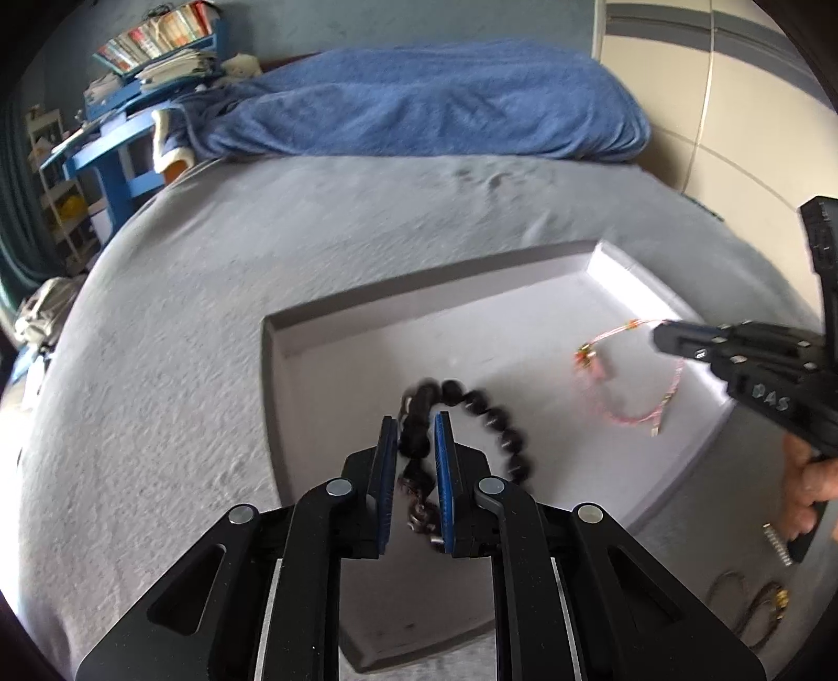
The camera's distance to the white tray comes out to 0.225m.
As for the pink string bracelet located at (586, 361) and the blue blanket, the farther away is the blue blanket.
